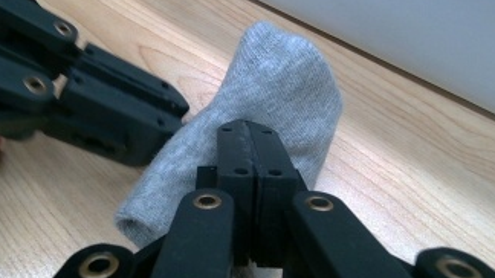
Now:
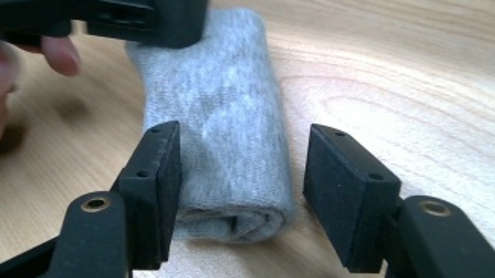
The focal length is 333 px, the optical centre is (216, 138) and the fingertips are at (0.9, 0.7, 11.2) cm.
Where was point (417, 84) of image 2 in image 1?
[373, 166]
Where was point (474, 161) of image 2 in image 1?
[410, 246]
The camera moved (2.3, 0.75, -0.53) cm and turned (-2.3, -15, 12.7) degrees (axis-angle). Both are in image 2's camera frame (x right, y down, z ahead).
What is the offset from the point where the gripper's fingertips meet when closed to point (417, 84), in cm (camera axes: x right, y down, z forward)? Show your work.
In image 1: (373, 166)
Lens distortion: small
Corrected for the turn = (373, 166) rotated by (2.3, 15, -12.7) degrees = (498, 104)
Disparity in x = 498 - 417 = 81 px
Pixels from centre = 498 - 216 = 282 px
Depth = (focal length * move right - pixels from centre * move ahead) / disparity = (333 * 2.3 - 282 * (-0.53)) / 81 = (765.9 - (-149.46)) / 81 = 915.36 / 81 = 11.3 cm
Right of the camera = (x - centre x) * depth / focal length = (417 - 216) * 11.3 / 333 = 6.8 cm
Down from the camera = (y - centre y) * depth / focal length = (84 - 138) * 11.3 / 333 = -1.8 cm
Offset = (right, down, depth) - fingertips = (6.8, -1.8, 11.3) - (0.9, 0.7, 11.2) = (5.9, -2.5, 0.1) cm
Would closing now pinch that exact spot? no
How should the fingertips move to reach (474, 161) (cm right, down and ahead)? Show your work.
In image 1: (410, 246)
Lens distortion: small
Corrected for the turn = (410, 246) rotated by (2.3, 15, -12.7) degrees = (572, 189)
Disparity in x = 572 - 474 = 98 px
Pixels from centre = 572 - 216 = 356 px
Depth = (focal length * move right - pixels from centre * move ahead) / disparity = (333 * 2.3 - 356 * (-0.53)) / 98 = (765.9 - (-188.68)) / 98 = 954.58 / 98 = 9.7 cm
Right of the camera = (x - centre x) * depth / focal length = (474 - 216) * 9.7 / 333 = 7.5 cm
Down from the camera = (y - centre y) * depth / focal length = (161 - 138) * 9.7 / 333 = 0.7 cm
Offset = (right, down, depth) - fingertips = (7.5, 0.7, 9.7) - (0.9, 0.7, 11.2) = (6.6, 0.0, -1.5) cm
Would closing now pinch that exact spot? no
